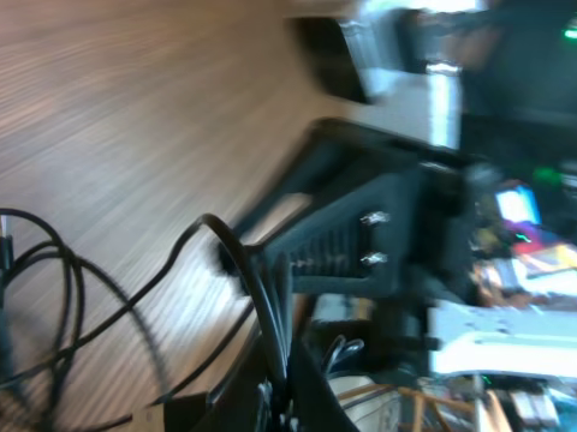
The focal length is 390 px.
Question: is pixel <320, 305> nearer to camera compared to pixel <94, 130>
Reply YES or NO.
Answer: NO

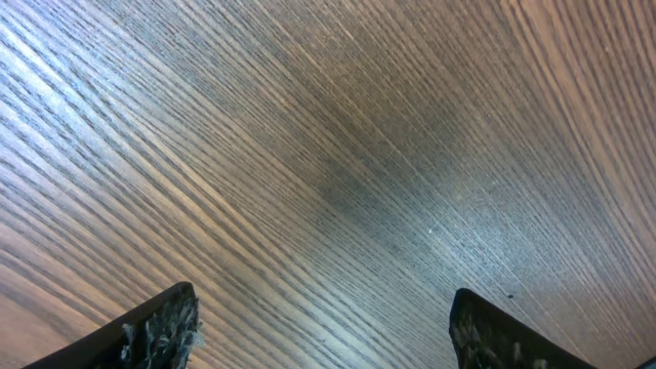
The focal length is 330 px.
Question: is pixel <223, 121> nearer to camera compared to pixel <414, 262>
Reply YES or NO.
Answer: YES

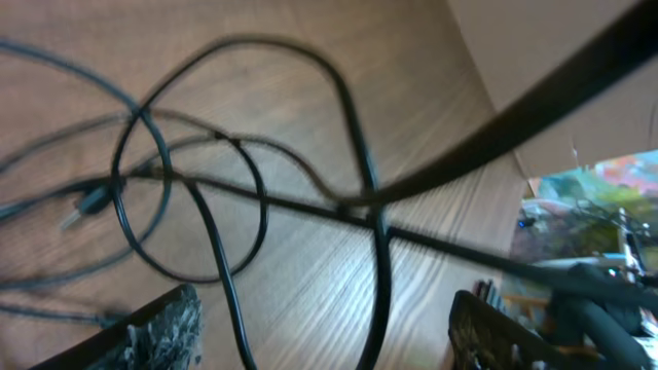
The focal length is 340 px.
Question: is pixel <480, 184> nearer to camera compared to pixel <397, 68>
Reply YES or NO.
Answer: NO

